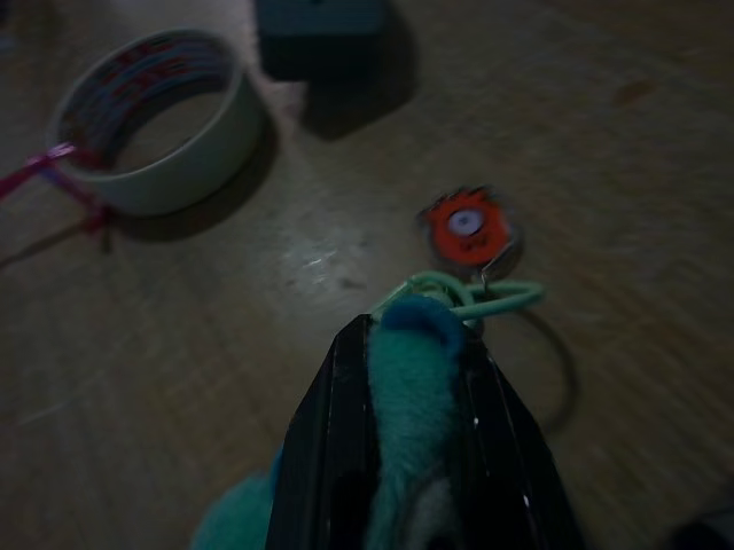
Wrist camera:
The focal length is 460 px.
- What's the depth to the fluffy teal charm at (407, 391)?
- Somewhere near 77 mm.
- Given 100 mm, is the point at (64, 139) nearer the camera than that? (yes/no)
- No.
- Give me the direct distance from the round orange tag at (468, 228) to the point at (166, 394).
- About 111 mm.
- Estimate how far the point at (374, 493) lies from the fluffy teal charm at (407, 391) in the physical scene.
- I'd say 17 mm.
